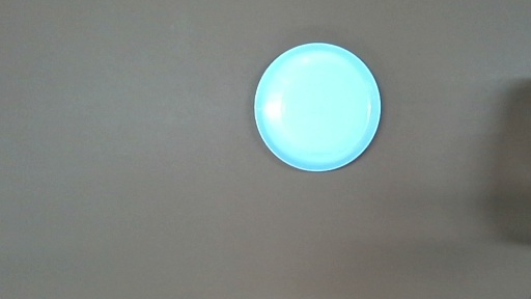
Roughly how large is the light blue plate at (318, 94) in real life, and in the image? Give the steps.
Actual size ≈ 18.4 cm
Opposite edges: (317, 44), (317, 170)
Apparent size = 170 - 44 = 126 px
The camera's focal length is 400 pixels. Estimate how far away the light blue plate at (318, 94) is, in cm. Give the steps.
Depth = focal length * actual size / apparent size = 400 * 18.4 / 126 = 58.4 cm
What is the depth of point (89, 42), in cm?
59.7
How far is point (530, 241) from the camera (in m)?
0.633
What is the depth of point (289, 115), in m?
0.606
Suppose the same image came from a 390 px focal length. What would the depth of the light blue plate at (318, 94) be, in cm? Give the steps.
Depth = focal length * actual size / apparent size = 390 * 18.4 / 126 = 57.0 cm
